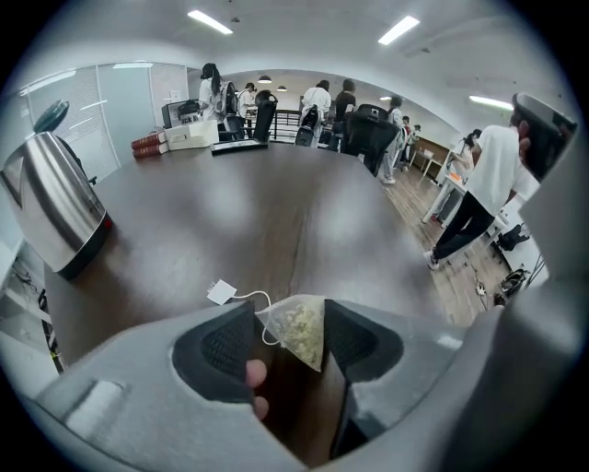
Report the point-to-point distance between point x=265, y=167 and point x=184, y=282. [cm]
30.2

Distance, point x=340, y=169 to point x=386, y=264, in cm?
30.7

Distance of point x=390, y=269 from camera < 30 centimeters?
Yes.

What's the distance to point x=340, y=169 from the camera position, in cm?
36.2

